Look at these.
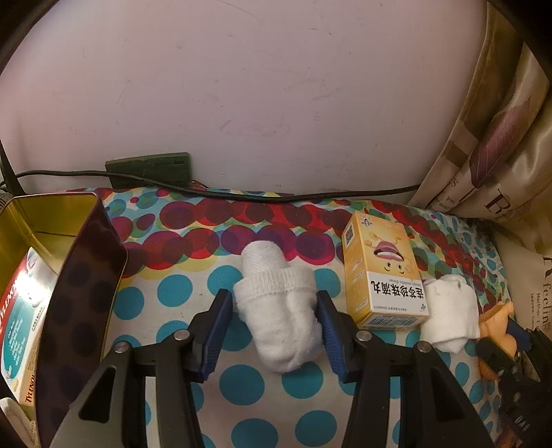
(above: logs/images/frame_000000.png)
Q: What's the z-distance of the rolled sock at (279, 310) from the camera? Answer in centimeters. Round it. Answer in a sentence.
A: The range from the camera to the rolled sock at (279, 310) is 9 centimetres.
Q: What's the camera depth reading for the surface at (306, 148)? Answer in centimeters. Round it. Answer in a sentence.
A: Relative to the camera, the surface at (306, 148) sits at a depth of 19 centimetres.
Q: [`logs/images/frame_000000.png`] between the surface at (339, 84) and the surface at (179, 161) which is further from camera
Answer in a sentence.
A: Of the surface at (339, 84) and the surface at (179, 161), the one with the larger depth is the surface at (179, 161).
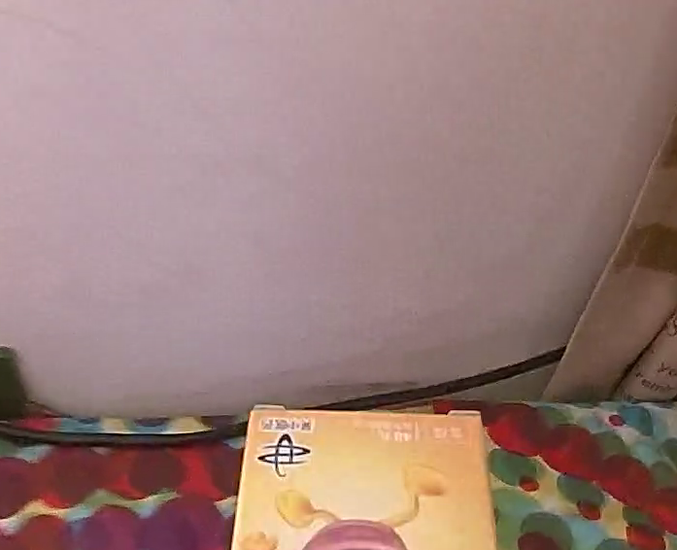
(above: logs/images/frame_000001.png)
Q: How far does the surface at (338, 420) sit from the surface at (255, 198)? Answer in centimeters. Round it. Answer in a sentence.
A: The straight-line distance between the surface at (255, 198) and the surface at (338, 420) is 12 centimetres.
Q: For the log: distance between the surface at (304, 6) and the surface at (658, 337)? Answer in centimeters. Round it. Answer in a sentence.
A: Measured point to point, the surface at (304, 6) and the surface at (658, 337) are 23 centimetres apart.
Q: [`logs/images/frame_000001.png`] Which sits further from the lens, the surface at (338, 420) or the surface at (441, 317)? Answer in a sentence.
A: Out of the surface at (441, 317) and the surface at (338, 420), the one further from the camera is the surface at (441, 317).
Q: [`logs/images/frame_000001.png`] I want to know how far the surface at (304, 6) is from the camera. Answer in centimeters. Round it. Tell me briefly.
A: The surface at (304, 6) is at a depth of 19 centimetres.
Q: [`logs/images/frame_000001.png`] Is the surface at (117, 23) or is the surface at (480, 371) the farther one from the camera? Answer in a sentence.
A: Between the surface at (117, 23) and the surface at (480, 371), the greater distance from the camera belongs to the surface at (480, 371).
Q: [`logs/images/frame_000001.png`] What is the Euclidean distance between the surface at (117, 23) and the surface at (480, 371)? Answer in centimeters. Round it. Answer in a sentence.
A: The real-world distance between the surface at (117, 23) and the surface at (480, 371) is approximately 22 centimetres.
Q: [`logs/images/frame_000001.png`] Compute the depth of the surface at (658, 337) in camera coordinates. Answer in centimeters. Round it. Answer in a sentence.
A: Measured from the camera, the surface at (658, 337) is 28 centimetres away.
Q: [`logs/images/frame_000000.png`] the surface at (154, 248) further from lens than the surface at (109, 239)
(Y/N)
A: Y
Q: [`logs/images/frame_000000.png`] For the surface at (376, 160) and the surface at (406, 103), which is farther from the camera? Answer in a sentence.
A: Between the surface at (376, 160) and the surface at (406, 103), the more distant from the lens is the surface at (376, 160).
